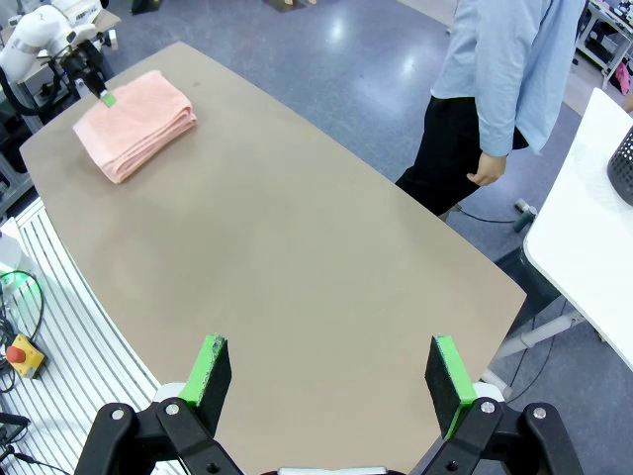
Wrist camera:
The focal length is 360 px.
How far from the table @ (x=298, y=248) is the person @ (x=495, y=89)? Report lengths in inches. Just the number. 19.6
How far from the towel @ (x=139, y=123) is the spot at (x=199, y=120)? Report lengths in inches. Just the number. 5.8
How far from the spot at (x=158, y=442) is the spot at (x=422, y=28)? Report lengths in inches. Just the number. 133.8
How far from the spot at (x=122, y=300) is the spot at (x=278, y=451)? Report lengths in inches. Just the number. 14.9
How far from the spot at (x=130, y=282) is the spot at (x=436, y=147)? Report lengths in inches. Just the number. 29.9
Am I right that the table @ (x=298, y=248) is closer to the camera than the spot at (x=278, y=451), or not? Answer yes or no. no
